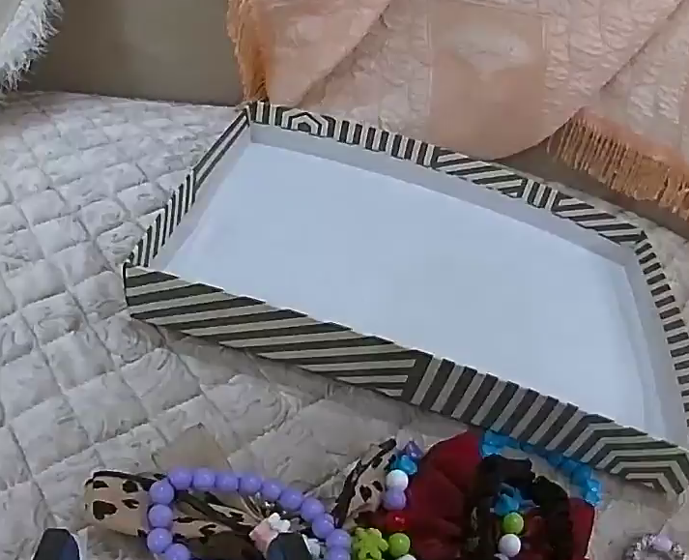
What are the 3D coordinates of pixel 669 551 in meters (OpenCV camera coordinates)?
(0.184, 0.125, 0.262)

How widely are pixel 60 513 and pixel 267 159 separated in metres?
0.310

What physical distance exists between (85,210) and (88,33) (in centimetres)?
26.4

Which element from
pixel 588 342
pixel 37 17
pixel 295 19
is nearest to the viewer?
pixel 588 342

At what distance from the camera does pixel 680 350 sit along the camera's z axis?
351 mm

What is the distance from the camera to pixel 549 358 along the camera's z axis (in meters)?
0.351

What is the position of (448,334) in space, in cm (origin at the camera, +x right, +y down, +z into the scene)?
(6.1, 2.9, 34.5)

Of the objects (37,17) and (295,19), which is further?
(295,19)

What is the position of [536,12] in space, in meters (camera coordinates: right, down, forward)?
(0.177, -0.231, 0.459)

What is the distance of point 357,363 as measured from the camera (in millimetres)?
284

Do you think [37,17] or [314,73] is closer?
[37,17]

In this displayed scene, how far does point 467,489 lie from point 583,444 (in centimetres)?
8.8

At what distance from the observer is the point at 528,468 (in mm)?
245

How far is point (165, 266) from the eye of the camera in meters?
0.329

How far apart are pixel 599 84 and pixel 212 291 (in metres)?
0.395

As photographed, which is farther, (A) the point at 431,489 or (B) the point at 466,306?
(B) the point at 466,306

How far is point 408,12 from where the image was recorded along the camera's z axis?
48.7 centimetres

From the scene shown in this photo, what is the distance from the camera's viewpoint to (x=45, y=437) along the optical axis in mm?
234

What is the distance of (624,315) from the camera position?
1.343 feet

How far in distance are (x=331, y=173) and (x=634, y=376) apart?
0.258 meters

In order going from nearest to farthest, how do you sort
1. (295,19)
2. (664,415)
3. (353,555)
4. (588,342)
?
(353,555)
(664,415)
(588,342)
(295,19)

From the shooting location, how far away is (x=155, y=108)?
1.723 ft

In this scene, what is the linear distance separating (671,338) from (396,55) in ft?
1.028
